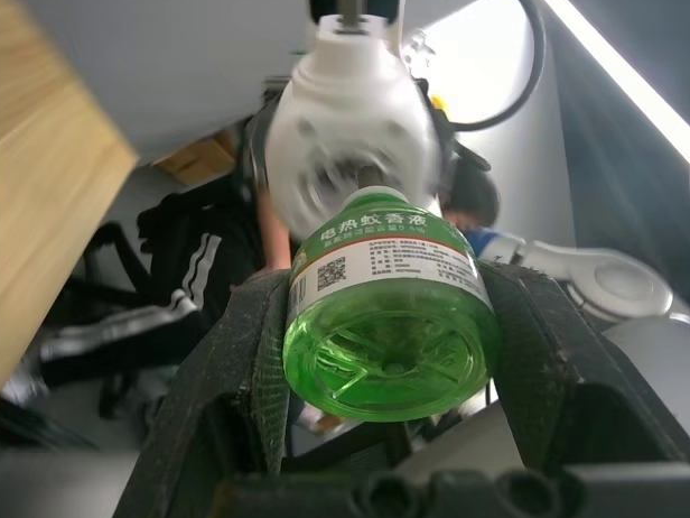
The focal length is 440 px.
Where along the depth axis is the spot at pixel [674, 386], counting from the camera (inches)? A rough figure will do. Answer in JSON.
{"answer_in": 9}
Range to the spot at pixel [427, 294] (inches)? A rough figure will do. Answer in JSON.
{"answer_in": 3}
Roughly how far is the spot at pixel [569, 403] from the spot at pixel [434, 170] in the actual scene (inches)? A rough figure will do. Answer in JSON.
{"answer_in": 4}
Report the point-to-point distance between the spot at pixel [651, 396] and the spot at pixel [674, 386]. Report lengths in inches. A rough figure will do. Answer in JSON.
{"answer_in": 8}
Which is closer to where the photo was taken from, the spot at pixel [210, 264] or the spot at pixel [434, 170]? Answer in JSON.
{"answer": "spot at pixel [434, 170]"}
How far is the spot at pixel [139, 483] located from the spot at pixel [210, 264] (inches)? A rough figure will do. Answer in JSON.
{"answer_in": 35}
